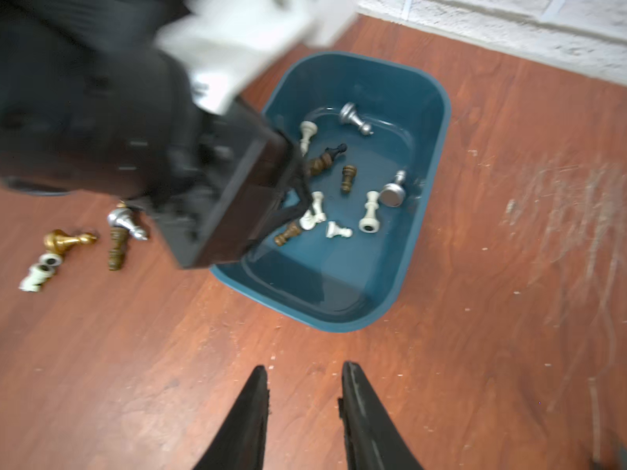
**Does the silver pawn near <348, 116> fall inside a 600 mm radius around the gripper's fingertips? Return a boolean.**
True

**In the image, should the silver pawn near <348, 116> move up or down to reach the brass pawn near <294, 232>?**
Down

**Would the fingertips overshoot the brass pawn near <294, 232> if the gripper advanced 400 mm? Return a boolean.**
True

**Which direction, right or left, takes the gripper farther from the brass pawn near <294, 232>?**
Right

